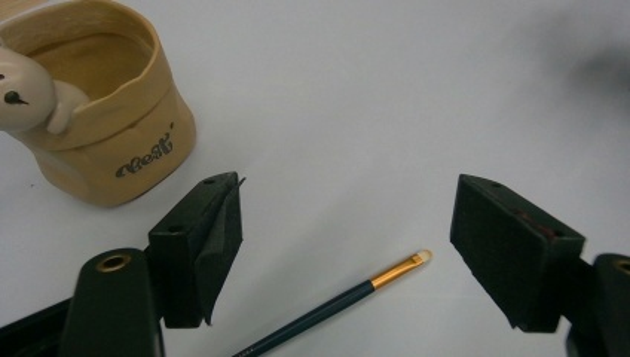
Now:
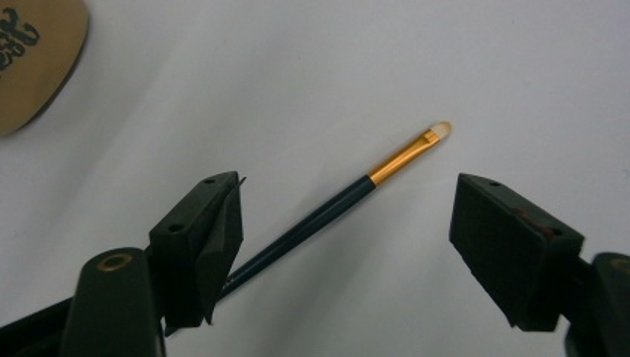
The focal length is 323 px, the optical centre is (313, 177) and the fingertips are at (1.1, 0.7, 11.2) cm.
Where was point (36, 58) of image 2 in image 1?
[162, 161]
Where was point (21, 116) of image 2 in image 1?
[132, 195]
